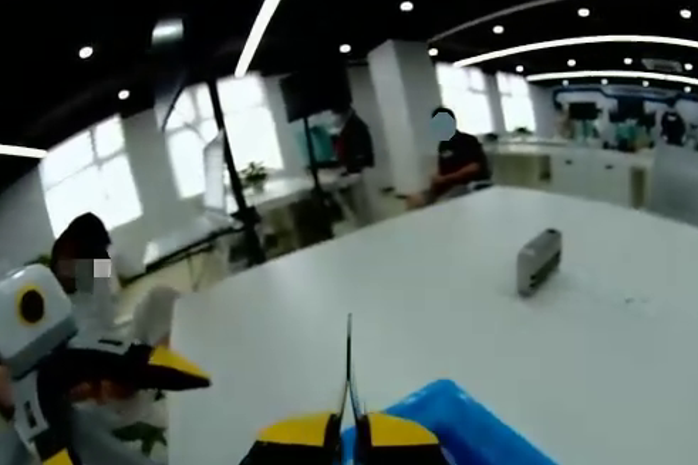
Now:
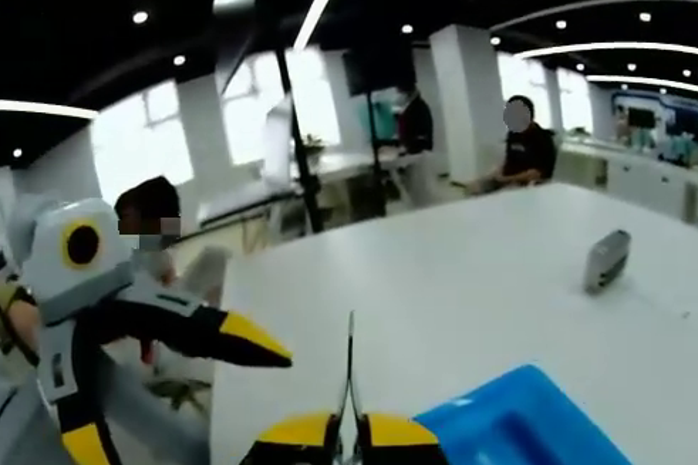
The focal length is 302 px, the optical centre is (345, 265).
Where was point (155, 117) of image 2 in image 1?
[102, 153]
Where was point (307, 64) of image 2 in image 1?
[246, 92]
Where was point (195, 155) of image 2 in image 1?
[142, 191]
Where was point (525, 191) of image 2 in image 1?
[462, 198]
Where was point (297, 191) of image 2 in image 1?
[235, 225]
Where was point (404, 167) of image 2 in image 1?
[345, 187]
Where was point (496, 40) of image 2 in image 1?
[434, 51]
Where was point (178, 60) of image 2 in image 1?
[122, 94]
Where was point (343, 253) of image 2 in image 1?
[286, 281]
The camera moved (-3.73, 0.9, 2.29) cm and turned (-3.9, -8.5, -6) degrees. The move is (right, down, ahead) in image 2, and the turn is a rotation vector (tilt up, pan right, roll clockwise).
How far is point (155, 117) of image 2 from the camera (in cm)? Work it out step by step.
Match in image 1: (102, 153)
Lens distortion: too large to triangulate
Estimated depth ≈ 326.0 cm
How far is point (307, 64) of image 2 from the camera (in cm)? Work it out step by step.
Match in image 1: (246, 92)
Lens distortion: too large to triangulate
Estimated depth ≈ 354.0 cm
